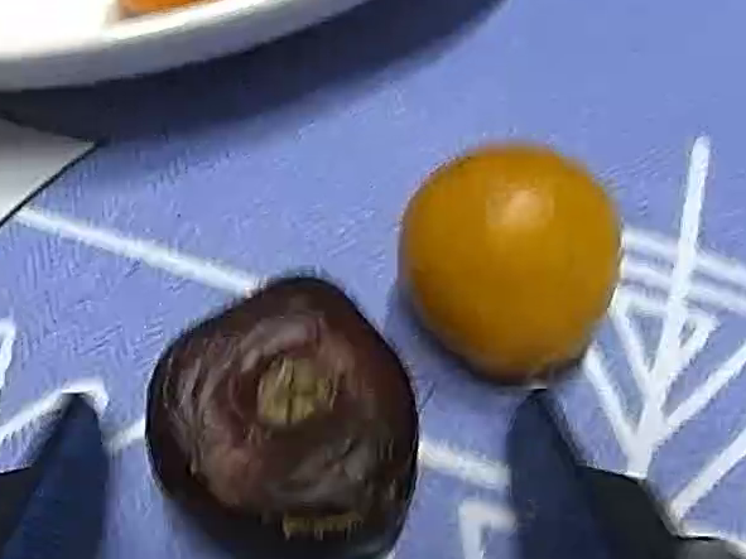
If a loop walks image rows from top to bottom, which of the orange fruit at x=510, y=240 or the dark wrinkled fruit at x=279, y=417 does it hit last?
The dark wrinkled fruit
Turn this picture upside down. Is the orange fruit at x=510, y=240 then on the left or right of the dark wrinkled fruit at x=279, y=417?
Left
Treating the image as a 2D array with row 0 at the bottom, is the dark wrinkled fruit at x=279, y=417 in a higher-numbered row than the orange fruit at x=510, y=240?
No
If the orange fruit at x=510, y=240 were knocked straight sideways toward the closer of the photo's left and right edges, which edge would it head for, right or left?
Right
